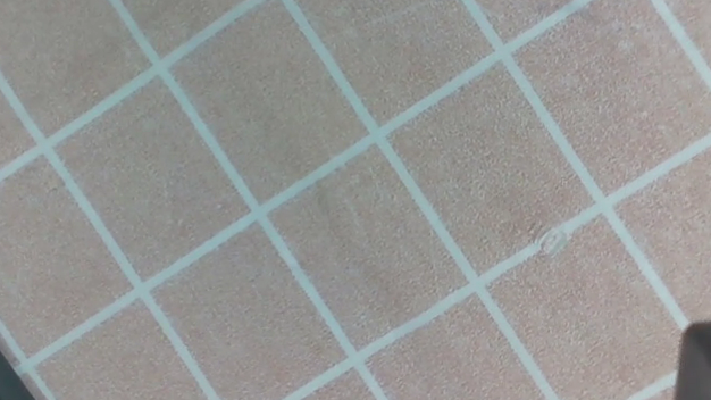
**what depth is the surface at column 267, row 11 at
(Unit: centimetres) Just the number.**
27.3

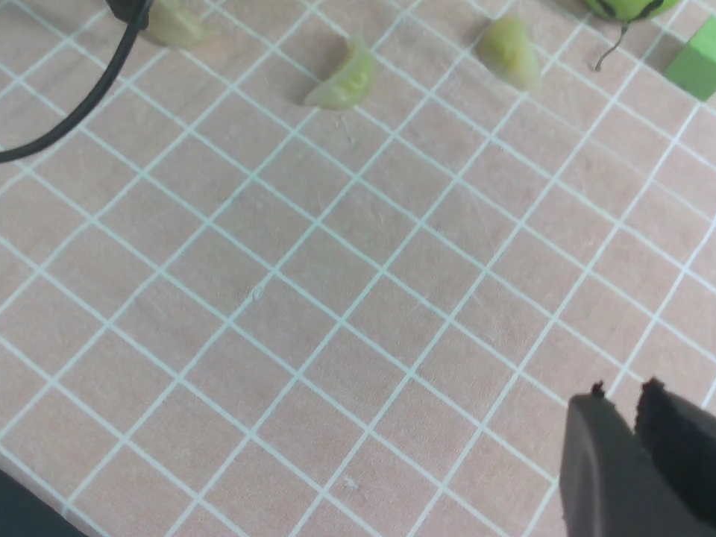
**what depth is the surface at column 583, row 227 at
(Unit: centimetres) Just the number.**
41.9

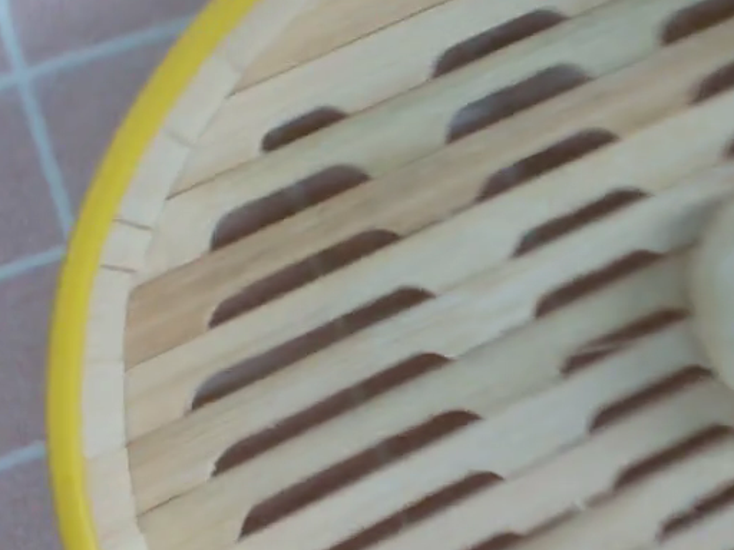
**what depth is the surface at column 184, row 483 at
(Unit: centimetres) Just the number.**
26.0

